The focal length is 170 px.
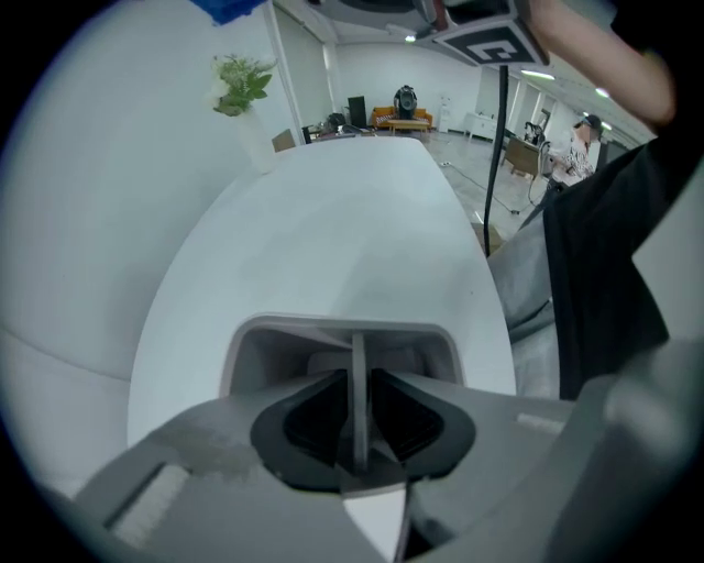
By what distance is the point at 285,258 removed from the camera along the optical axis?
0.662 ft

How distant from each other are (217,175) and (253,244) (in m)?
0.59

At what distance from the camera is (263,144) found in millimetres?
323

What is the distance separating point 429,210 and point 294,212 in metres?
0.21

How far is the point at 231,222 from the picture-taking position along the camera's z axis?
0.893 feet

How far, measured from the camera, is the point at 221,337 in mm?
158

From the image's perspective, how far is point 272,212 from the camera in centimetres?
26.1

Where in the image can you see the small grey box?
(275, 330)

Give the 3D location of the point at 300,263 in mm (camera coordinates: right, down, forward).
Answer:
(-68, -28, 195)

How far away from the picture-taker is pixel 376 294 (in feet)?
0.54

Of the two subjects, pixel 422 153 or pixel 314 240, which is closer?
pixel 314 240

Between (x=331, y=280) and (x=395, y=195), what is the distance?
0.18m

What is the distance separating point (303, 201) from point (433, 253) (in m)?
0.23

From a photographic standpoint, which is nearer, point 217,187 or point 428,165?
point 428,165

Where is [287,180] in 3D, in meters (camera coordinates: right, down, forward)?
(-0.156, -0.237, 0.322)

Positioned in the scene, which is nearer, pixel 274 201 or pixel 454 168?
pixel 274 201

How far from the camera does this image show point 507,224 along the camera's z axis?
110.7 centimetres

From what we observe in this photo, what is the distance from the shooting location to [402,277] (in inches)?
6.71
